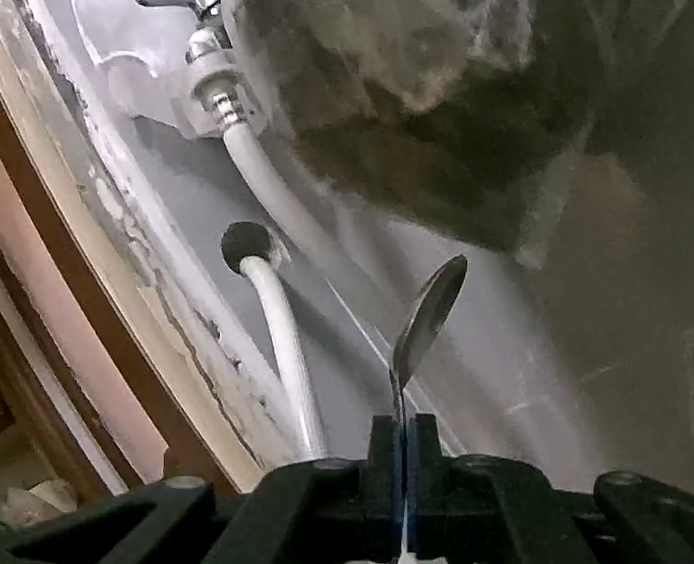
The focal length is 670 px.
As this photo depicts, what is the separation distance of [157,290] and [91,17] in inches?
8.82

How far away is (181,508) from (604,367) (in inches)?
14.68

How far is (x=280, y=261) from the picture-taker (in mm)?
549

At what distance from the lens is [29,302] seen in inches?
58.54

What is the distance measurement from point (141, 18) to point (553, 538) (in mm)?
454

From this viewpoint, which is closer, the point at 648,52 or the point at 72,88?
the point at 648,52

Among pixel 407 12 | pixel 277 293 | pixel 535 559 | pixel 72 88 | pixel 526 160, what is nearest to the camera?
pixel 535 559

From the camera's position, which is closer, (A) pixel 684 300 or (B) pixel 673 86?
(B) pixel 673 86

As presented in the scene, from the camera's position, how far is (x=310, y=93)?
23.5cm

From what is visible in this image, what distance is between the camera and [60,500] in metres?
1.46

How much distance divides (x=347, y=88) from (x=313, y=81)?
0.043 ft

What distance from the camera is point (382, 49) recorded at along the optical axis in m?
0.22

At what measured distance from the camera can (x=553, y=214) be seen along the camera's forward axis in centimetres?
27.9

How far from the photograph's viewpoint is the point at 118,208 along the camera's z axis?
20.47 inches

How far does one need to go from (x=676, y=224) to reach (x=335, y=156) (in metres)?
0.20

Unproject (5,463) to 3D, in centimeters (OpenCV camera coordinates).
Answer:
(-84.0, 44.4, 146.2)

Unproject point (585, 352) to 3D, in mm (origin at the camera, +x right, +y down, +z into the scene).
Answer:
(151, 45, 409)

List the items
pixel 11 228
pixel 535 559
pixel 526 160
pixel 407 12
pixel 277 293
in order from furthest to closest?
pixel 11 228 → pixel 277 293 → pixel 526 160 → pixel 407 12 → pixel 535 559

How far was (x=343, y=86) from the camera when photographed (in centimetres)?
22.9

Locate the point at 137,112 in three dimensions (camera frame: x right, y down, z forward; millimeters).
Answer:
(-169, -134, 512)

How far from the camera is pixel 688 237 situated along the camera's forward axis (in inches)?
12.88

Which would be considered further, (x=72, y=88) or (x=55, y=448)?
(x=55, y=448)

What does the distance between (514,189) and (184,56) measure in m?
0.26
